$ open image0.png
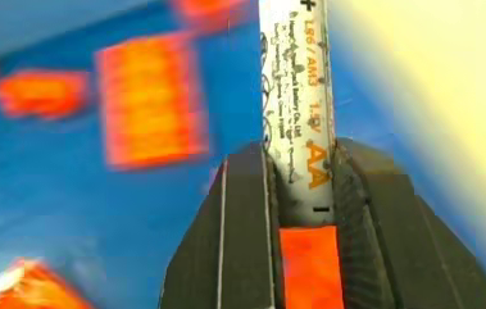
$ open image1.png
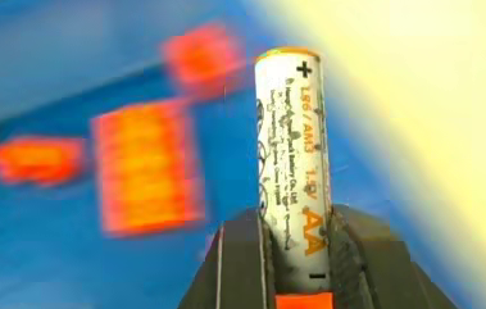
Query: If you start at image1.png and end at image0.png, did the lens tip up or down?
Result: down
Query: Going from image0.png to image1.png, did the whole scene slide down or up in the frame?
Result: down
